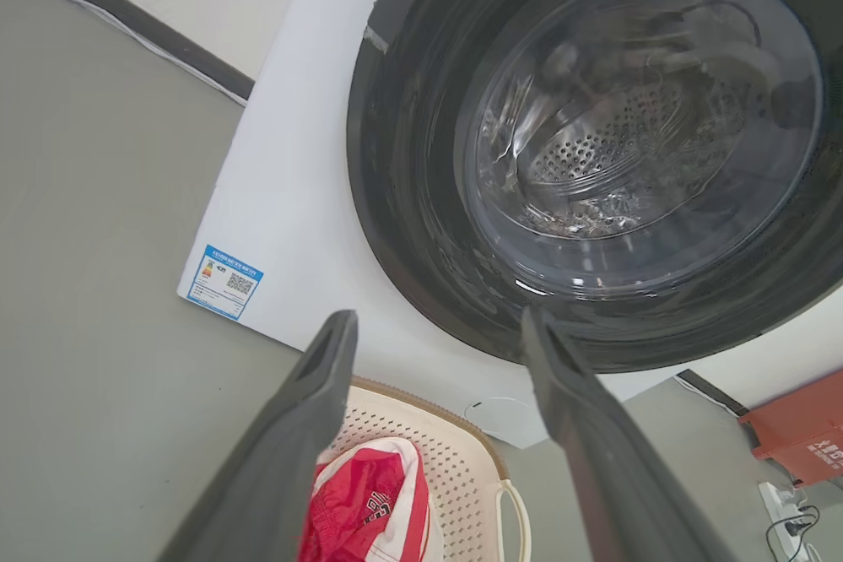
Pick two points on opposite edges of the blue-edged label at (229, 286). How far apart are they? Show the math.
True size: about 6.6 cm
Edge pixels: (198, 271), (250, 297)
Size in pixels = sqrt((250 - 198)^2 + (297 - 271)^2) = 58 px
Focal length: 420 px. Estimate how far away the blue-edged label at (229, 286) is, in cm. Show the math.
Depth = focal length * true size / size in pixels = 420 * 6.6 / 58 = 47.8 cm
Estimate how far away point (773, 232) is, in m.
0.40
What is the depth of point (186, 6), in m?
0.81
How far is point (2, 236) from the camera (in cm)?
46.8
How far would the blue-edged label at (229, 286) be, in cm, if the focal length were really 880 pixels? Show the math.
Depth = focal length * true size / size in pixels = 880 * 6.6 / 58 = 100.1 cm
